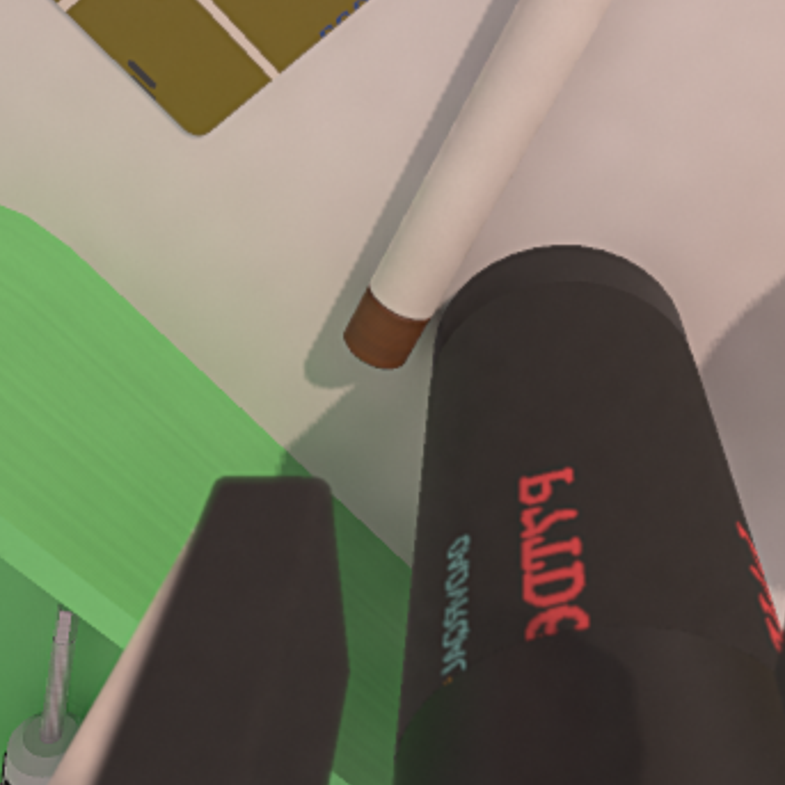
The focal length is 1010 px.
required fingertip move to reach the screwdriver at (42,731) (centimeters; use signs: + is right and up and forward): -11.7, -14.6, 9.7
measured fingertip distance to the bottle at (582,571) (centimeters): 4.2
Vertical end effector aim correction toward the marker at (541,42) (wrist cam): up
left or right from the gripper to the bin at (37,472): left
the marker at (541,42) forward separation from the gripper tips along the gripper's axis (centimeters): 10.4
